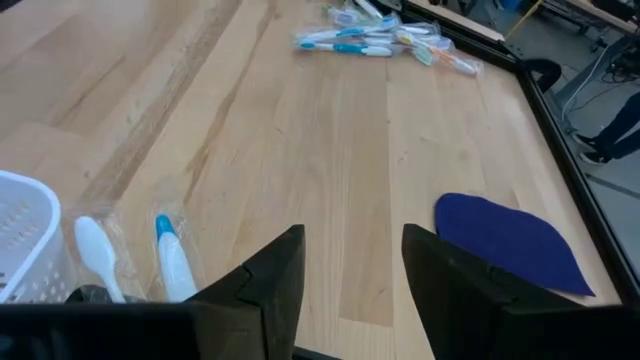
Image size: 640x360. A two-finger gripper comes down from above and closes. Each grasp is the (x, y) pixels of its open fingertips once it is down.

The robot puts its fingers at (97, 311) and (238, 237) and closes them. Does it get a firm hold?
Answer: No

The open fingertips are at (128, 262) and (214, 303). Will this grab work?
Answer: No

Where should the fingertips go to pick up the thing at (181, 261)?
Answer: [[149, 210], [196, 340]]

